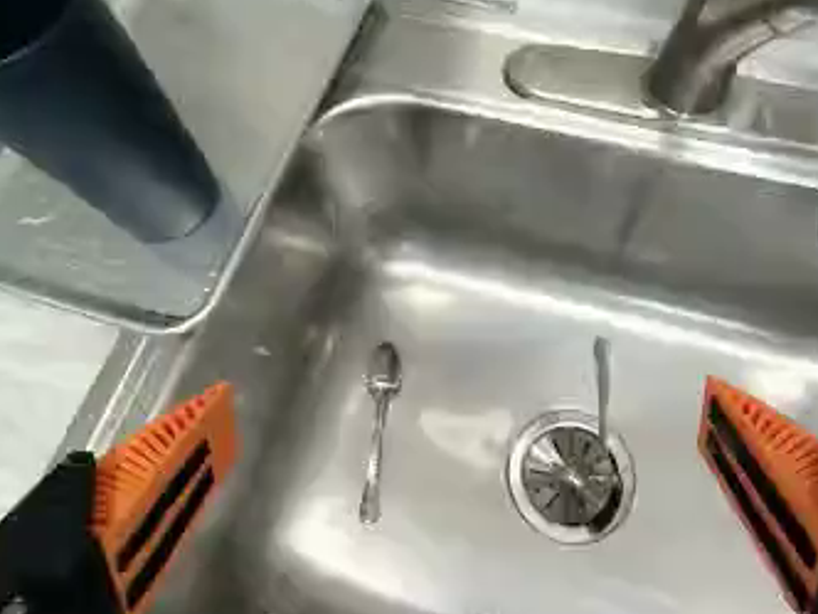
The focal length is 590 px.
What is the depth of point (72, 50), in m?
0.255
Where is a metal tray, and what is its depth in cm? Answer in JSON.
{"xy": [240, 25], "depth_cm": 47.8}
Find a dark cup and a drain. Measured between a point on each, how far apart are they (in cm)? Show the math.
Dark cup: at (6, 28), depth ≈ 29.9 cm
Drain: at (570, 477), depth ≈ 53.8 cm
Gap in the image plane ≈ 45.8 cm
Depth gap = 53.8 - 29.9 = 23.9 cm
Straight-line distance = √(gap in the image plane² + depth gap²) = √(45.8² + 23.9²) = 51.7 cm
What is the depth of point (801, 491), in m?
0.129
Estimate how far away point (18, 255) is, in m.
0.391
